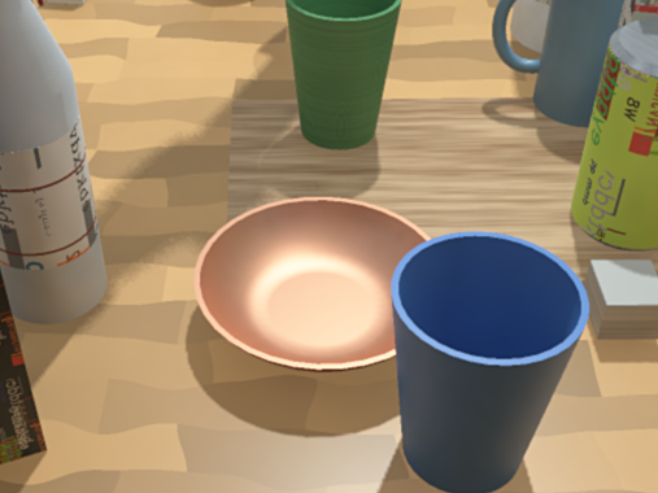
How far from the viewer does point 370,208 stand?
0.569m

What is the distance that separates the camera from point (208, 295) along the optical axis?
20.40 inches

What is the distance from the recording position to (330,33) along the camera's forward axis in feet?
1.958

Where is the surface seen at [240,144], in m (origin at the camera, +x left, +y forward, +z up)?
(0.060, 0.666, 0.070)

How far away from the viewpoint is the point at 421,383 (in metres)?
0.410

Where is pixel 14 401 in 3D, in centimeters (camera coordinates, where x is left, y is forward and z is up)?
(14.3, 43.7, -7.1)

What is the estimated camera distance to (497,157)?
2.168ft

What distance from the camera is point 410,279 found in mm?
432

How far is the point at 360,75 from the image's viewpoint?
0.621 metres

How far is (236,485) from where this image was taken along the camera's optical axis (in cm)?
45.4

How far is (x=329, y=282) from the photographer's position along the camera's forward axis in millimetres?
556
